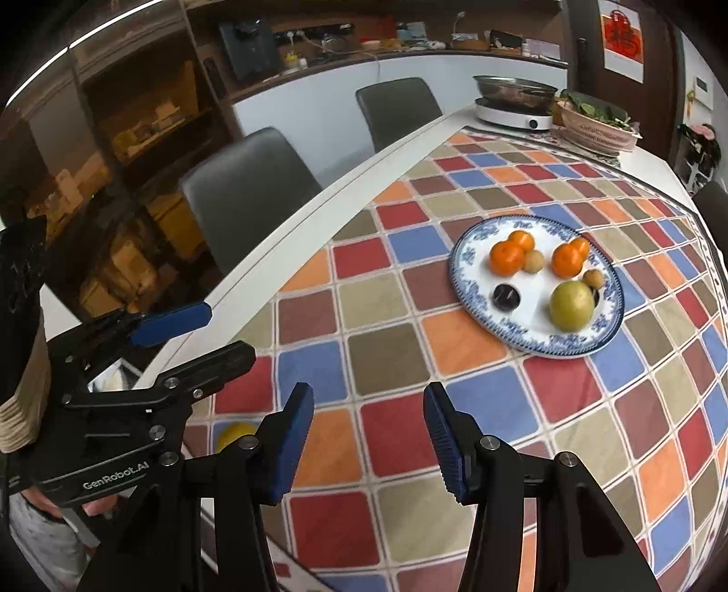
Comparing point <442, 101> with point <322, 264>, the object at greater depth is point <442, 101>.
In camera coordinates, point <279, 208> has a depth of 774 millimeters.
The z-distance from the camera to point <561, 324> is 222 millimeters.
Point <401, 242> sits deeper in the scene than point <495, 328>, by 115 millimeters.
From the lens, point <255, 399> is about 257 millimeters away.
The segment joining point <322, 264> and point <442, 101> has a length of 1927 millimeters.
